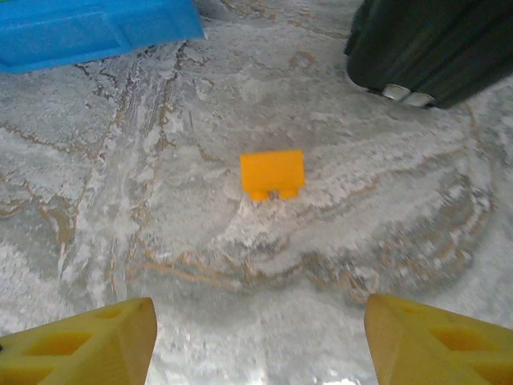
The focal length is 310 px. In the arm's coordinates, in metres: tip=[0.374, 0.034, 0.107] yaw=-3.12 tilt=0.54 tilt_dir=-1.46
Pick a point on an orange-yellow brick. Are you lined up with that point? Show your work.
Orange-yellow brick: at (273, 170)
Spot straight below the gripper: (268, 267)
Error right in the picture ≈ 0.005 m
Error up in the picture ≈ 0.052 m
Picture right, in the arm's axes = (cos(yaw), sin(yaw)) = (cos(-3.12), sin(-3.12)) = (-1.000, -0.022)
Picture up, in the arm's axes = (-sin(yaw), cos(yaw)) = (0.022, -1.000)
Move = error right × picture right + error up × picture up = 0.005 × (-1.000, -0.022) + 0.052 × (0.022, -1.000) = (-0.004, -0.052) m
Goal = tip + move = (0.374, 0.034) + (-0.004, -0.052) = (0.370, -0.018) m
Distance to move = √((-0.004)² + (-0.052)²) = 0.052 m
Lined up (within 0.02 m)? 0.052 ≥ 0.02, so no
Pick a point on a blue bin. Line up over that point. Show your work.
Blue bin: at (45, 34)
Spot straight below the gripper: (268, 267)
Error right in the picture ≈ -0.102 m
Error up in the picture ≈ 0.118 m
Picture right, in the arm's axes = (cos(yaw), sin(yaw)) = (cos(-3.12), sin(-3.12)) = (-1.000, -0.022)
Picture up, in the arm's axes = (-sin(yaw), cos(yaw)) = (0.022, -1.000)
Move = error right × picture right + error up × picture up = -0.102 × (-1.000, -0.022) + 0.118 × (0.022, -1.000) = (0.105, -0.116) m
Goal = tip + move = (0.374, 0.034) + (0.105, -0.116) = (0.479, -0.082) m
Distance to move = √(0.105² + (-0.116)²) = 0.156 m
Lined up to begin with (within 0.02 m)? 0.156 ≥ 0.02, so no
